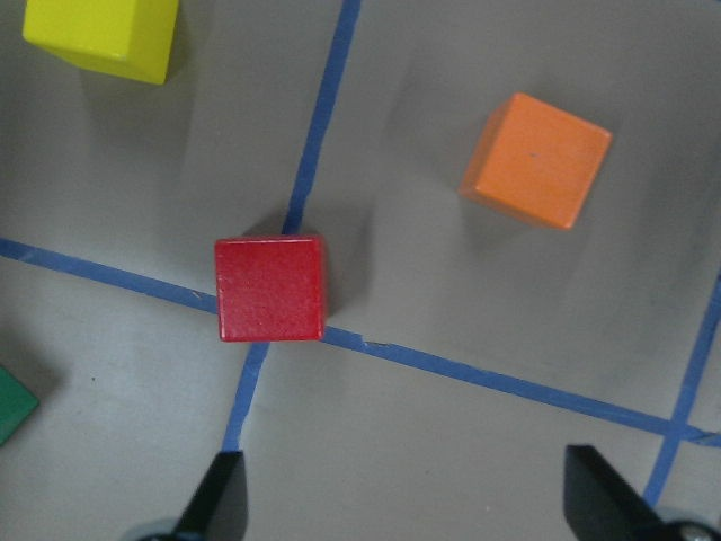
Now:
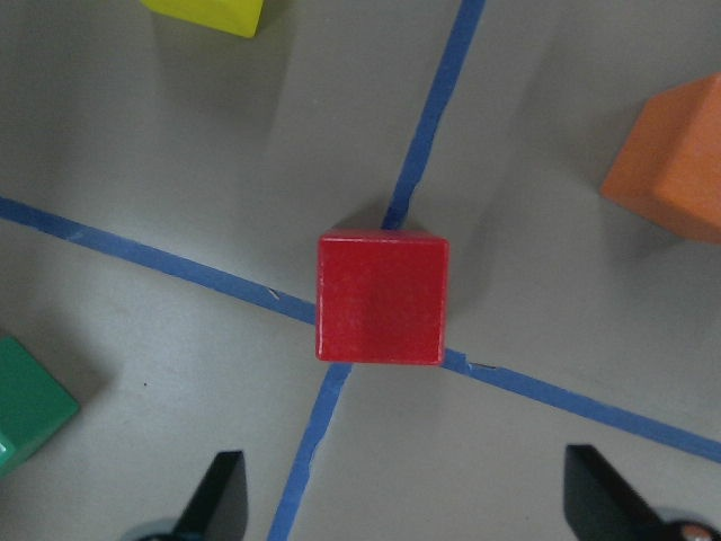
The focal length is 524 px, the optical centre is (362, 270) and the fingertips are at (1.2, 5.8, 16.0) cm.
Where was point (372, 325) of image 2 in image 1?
[263, 310]
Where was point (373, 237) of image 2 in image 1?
[259, 238]
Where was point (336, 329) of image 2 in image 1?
[234, 315]
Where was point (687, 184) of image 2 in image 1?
[501, 181]
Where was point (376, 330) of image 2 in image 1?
[267, 314]
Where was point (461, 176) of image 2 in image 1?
[344, 187]
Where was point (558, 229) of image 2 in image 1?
[427, 225]
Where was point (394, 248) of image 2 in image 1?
[276, 246]
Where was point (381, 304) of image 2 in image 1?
[269, 293]
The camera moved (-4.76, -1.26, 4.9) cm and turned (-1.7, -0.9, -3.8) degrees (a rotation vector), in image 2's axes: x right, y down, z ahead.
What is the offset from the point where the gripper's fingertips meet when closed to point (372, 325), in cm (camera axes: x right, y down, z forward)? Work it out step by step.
Match in image 1: (263, 310)
Lens distortion: small
Corrected for the turn = (263, 310) rotated by (1.7, 0.9, 3.8) degrees = (270, 288)
Disparity in x = 270 - 372 = -102 px
Pixels from centre = 270 - 362 = -92 px
Depth = (focal length · move right - pixels from centre · move ahead) / disparity = (524 · (-4.76) - (-92) · 4.9) / (-102) = (-2494.24 - (-450.8)) / (-102) = -2043.44 / (-102) = 20.0 cm
Right of the camera = (x - centre x) · depth / focal length = (372 - 362) · 20.0 / 524 = 0.4 cm
Down from the camera = (y - centre y) · depth / focal length = (325 - 270) · 20.0 / 524 = 2.1 cm
Offset = (right, down, depth) - fingertips = (0.4, 2.1, 20.0) - (1.2, 5.8, 16.0) = (-0.8, -3.7, 4.0) cm
Is that point where the fingertips would close? no
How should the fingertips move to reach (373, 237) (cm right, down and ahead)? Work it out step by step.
Match in image 1: (259, 238)
Lens distortion: small
Corrected for the turn = (259, 238) rotated by (1.7, 0.9, 3.8) degrees = (270, 216)
Disparity in x = 270 - 373 = -103 px
Pixels from centre = 270 - 362 = -92 px
Depth = (focal length · move right - pixels from centre · move ahead) / disparity = (524 · (-4.76) - (-92) · 4.9) / (-103) = (-2494.24 - (-450.8)) / (-103) = -2043.44 / (-103) = 19.8 cm
Right of the camera = (x - centre x) · depth / focal length = (373 - 362) · 19.8 / 524 = 0.4 cm
Down from the camera = (y - centre y) · depth / focal length = (237 - 270) · 19.8 / 524 = -1.2 cm
Offset = (right, down, depth) - fingertips = (0.4, -1.2, 19.8) - (1.2, 5.8, 16.0) = (-0.8, -7.0, 3.8) cm
Is that point where the fingertips would close? no
